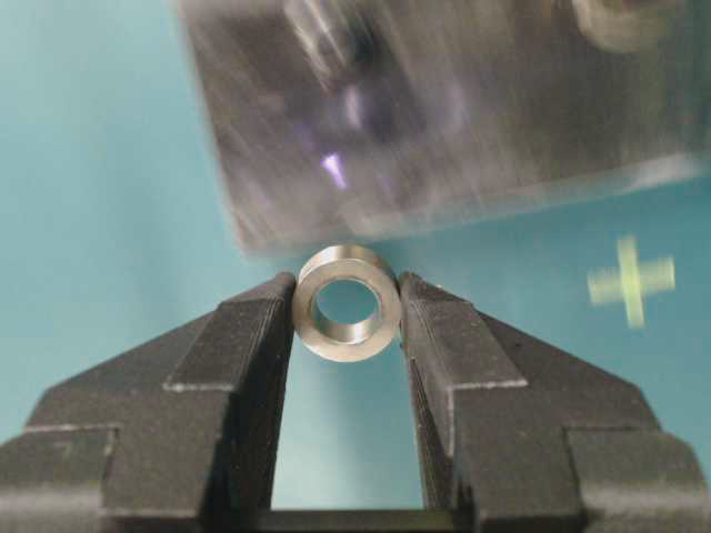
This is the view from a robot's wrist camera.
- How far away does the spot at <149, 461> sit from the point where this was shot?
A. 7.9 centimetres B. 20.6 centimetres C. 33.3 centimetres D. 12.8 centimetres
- A
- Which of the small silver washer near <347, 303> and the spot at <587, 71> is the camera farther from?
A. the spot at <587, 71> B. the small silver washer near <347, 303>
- B
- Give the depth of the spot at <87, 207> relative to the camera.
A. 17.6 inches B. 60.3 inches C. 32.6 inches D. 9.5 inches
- D
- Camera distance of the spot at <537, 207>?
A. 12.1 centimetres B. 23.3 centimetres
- B
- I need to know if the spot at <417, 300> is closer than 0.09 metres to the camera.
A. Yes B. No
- B
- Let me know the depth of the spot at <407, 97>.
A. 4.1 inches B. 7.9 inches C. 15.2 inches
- B
